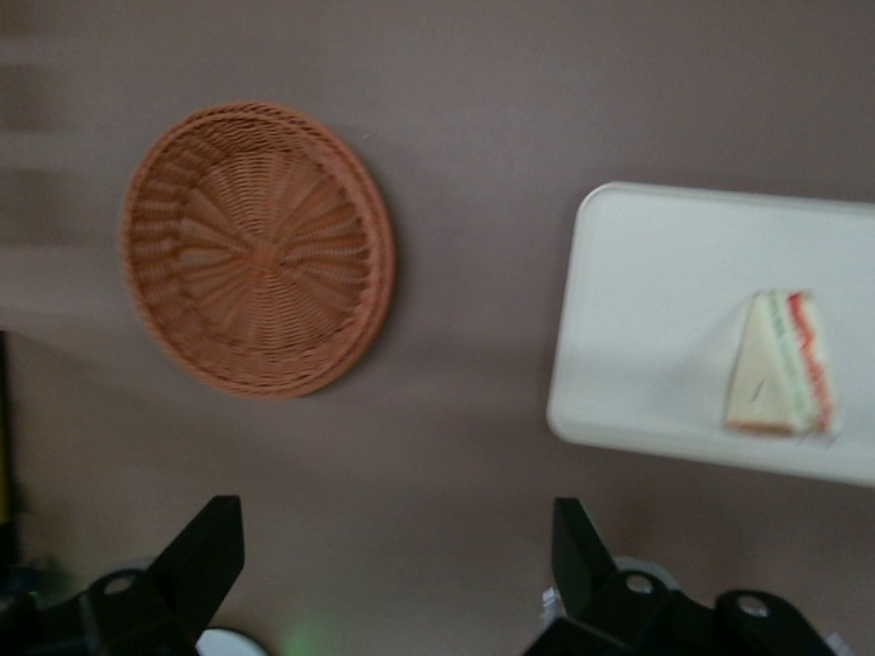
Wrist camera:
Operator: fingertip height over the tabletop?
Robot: 15.9 inches
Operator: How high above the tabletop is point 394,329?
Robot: 0.0 inches
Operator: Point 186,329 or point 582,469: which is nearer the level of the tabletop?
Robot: point 582,469
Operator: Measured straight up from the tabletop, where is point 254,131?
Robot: 1.5 inches
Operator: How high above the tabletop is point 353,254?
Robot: 0.6 inches
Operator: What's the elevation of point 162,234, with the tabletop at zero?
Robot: 0.9 inches
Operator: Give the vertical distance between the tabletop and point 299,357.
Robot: 0.8 inches
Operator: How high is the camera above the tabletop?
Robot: 21.7 inches
